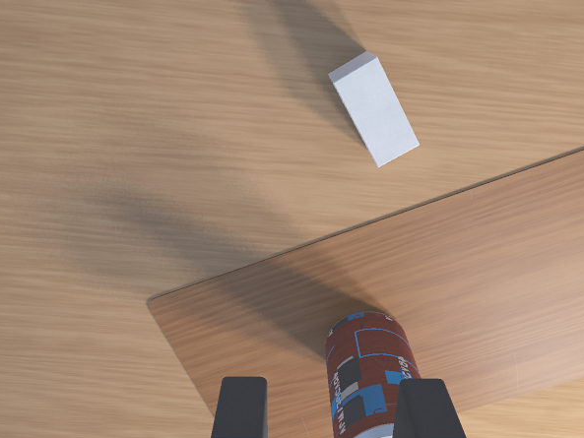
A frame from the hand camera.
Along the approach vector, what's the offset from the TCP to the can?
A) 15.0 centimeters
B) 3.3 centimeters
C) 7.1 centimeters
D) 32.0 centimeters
A

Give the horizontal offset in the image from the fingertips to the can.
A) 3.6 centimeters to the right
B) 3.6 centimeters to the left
A

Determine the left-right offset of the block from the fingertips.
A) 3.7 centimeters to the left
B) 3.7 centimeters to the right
B

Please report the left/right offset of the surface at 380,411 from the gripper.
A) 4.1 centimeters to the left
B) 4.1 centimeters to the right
B

